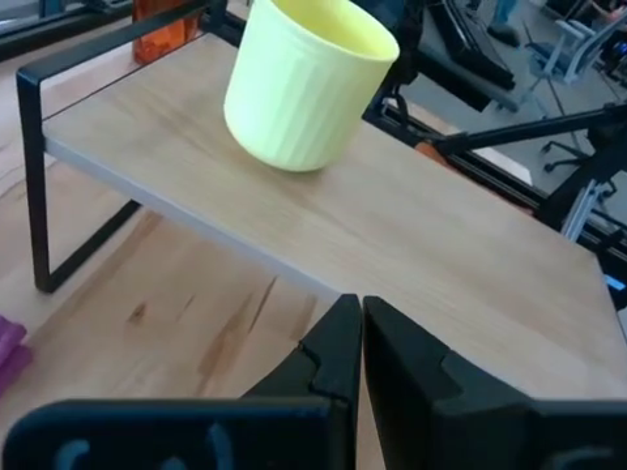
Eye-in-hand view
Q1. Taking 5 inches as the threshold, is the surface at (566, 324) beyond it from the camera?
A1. yes

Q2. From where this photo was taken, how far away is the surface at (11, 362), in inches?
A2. approximately 11.3 inches

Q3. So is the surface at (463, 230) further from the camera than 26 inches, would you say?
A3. no

